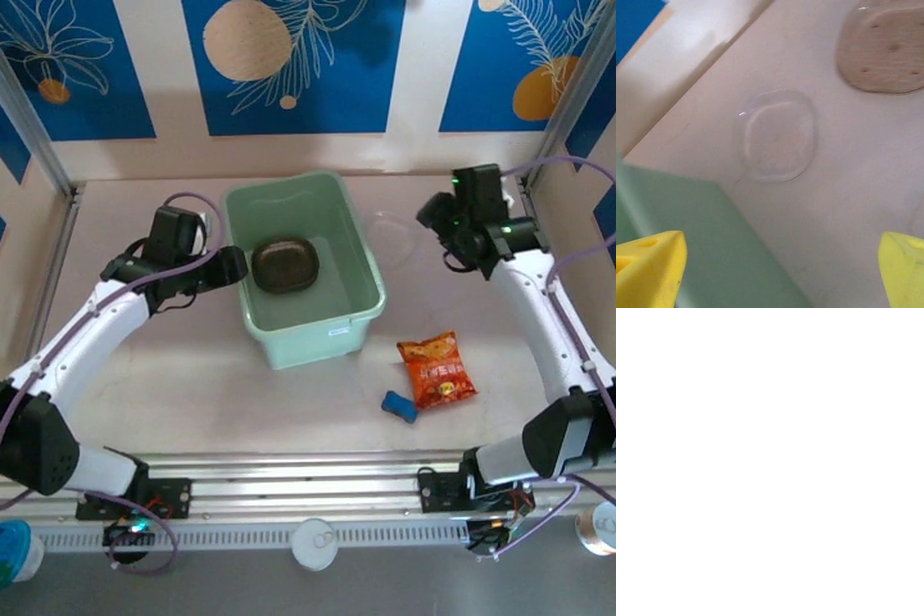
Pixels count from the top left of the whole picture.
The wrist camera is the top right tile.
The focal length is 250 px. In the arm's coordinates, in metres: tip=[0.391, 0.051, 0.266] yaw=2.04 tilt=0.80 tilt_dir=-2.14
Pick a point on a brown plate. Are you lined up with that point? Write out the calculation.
Brown plate: pixel (899, 45)
Going straight down, the gripper lands at: (874, 217)
Error right in the picture ~ 0.046 m
Error up in the picture ~ 0.221 m
Picture right, in the arm's axes = (cos(yaw), sin(yaw)) = (cos(2.04), sin(2.04)) = (-0.452, 0.892)
Picture up, in the arm's axes = (-sin(yaw), cos(yaw)) = (-0.892, -0.452)
Move = error right * picture right + error up * picture up = 0.046 * (-0.452, 0.892) + 0.221 * (-0.892, -0.452) = (-0.218, -0.059) m
Target = tip + move = (0.391, 0.051) + (-0.218, -0.059) = (0.173, -0.008) m
Length of the move = sqrt((-0.218)**2 + (-0.059)**2) = 0.226 m
Lined up (within 0.02 m)? 0.226 >= 0.02, so no
